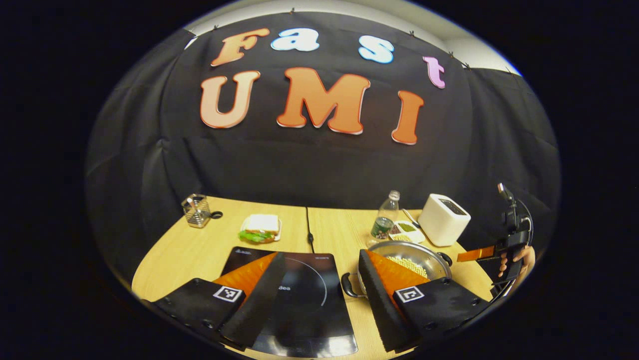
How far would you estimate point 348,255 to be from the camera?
1.417 feet

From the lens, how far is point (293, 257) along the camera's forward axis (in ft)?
1.18

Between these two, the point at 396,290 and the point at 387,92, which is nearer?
the point at 396,290

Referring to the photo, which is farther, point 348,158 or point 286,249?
point 348,158

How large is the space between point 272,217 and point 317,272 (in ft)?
0.94

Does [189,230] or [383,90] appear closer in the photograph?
[189,230]

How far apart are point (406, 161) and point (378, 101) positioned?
33.7 cm

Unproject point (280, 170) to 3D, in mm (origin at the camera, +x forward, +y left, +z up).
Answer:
(683, 166, 56)

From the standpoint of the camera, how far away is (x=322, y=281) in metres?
0.29

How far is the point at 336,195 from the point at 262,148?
0.41m

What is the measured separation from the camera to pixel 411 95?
53.3 cm

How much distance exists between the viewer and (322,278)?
11.77 inches

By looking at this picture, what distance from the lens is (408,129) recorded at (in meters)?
0.60

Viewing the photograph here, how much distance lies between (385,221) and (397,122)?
483 mm

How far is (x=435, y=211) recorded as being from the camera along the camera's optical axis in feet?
1.62

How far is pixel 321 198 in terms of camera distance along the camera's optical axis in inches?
29.11

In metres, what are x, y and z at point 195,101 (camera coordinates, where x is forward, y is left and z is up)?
(0.505, 0.599, 0.442)
